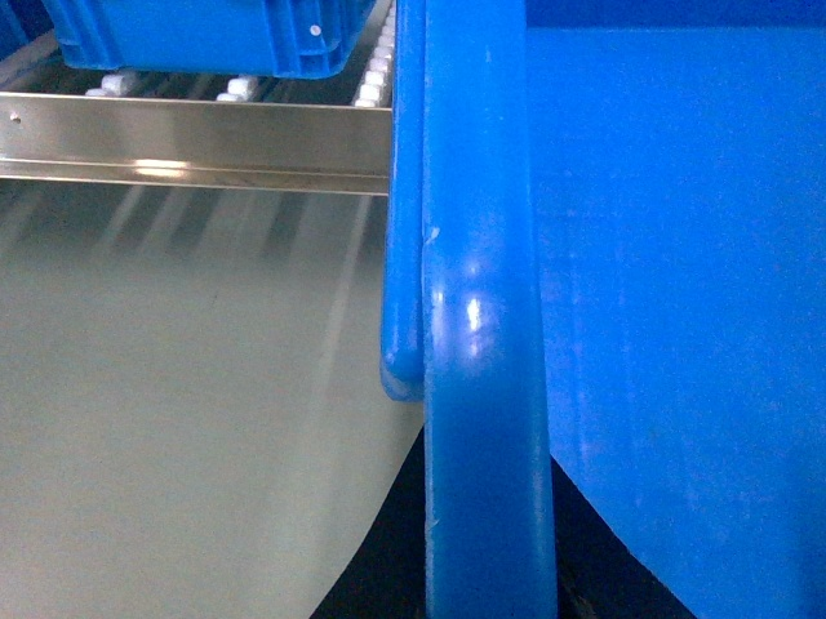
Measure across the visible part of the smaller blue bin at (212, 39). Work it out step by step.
Real size ≈ 32.2 cm
Endpoints: (58, 39), (356, 39)
Apparent size = 356 - 58 = 298 px
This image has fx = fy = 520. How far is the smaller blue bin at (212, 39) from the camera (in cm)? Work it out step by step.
Depth = focal length * real size / apparent size = 520 * 32.2 / 298 = 56.2 cm
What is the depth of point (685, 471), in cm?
21.8
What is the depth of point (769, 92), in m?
0.257
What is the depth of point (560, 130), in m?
0.251
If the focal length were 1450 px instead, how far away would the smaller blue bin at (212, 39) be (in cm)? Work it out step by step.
Depth = focal length * real size / apparent size = 1450 * 32.2 / 298 = 156.7 cm
